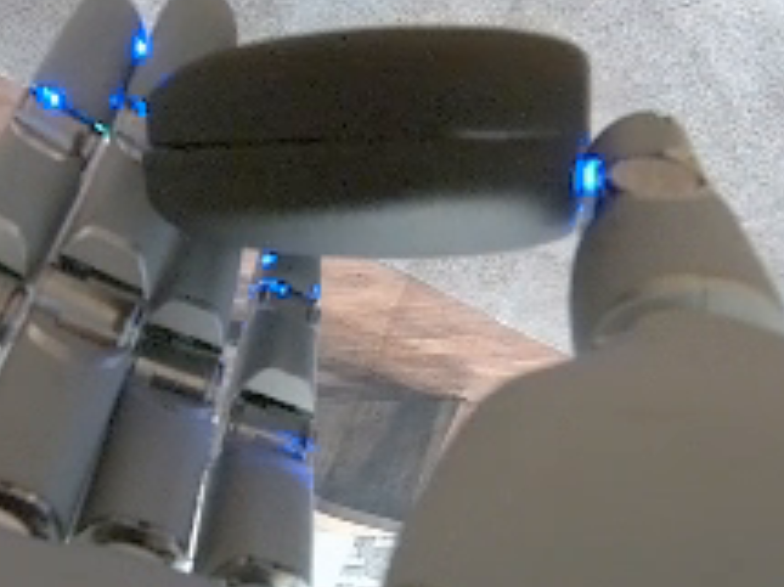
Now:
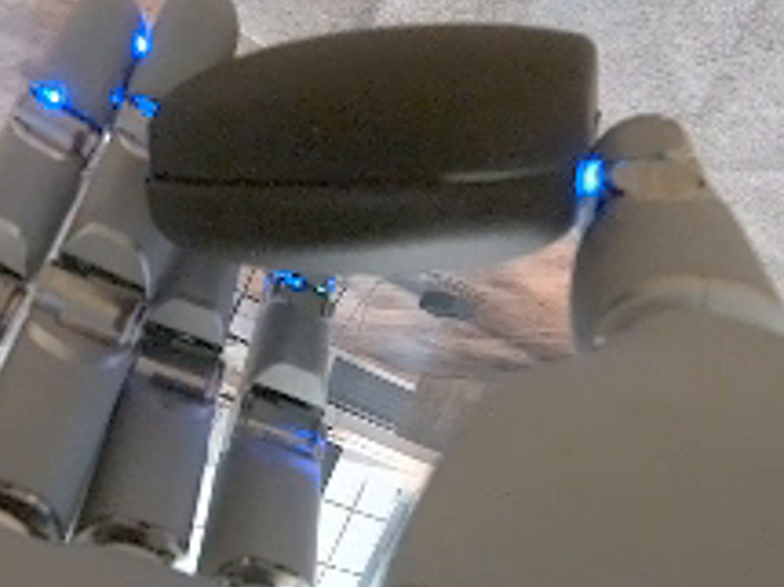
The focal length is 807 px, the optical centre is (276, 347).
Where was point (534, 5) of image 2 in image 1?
[288, 18]
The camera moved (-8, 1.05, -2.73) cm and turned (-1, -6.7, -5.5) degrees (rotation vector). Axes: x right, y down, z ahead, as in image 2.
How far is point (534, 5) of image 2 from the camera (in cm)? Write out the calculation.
In image 1: (288, 18)
Lens distortion: small, but non-square pixels can throw off triangulation
Depth ≈ 50.1 cm
